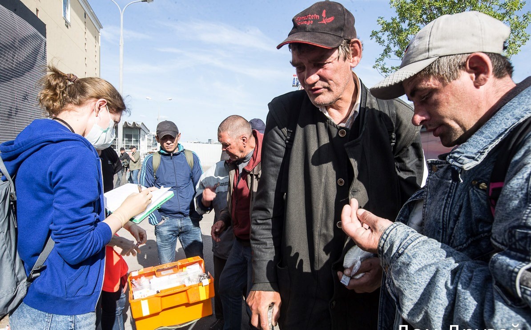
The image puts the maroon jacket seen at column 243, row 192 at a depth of 2.0 meters.
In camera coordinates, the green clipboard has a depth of 1.6 meters.
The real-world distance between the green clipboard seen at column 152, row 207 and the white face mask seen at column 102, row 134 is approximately 0.4 meters.
